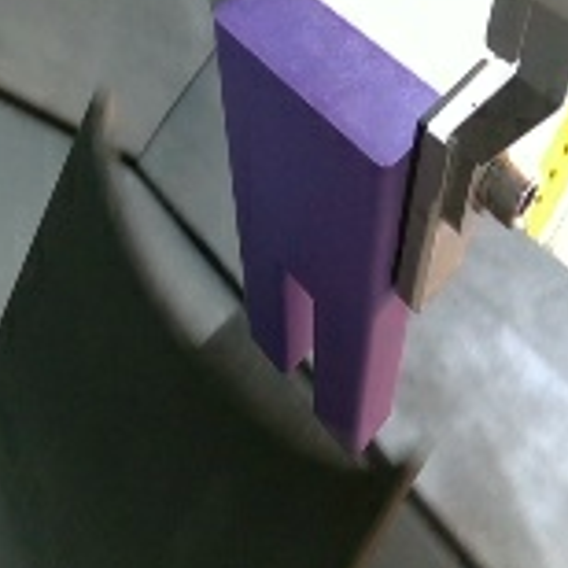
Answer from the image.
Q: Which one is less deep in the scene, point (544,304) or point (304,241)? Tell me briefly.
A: The closer one is point (304,241).
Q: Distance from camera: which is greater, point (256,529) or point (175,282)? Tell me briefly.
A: I think point (175,282).
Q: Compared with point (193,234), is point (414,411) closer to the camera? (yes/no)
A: yes
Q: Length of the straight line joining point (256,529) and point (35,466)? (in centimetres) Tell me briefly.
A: About 7.6 cm apart.
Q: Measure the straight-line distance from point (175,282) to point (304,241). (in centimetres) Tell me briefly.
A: The distance is about 23.6 cm.
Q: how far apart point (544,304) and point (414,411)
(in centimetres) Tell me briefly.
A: They're about 12.3 cm apart.
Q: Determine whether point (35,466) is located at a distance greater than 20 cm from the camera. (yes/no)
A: no
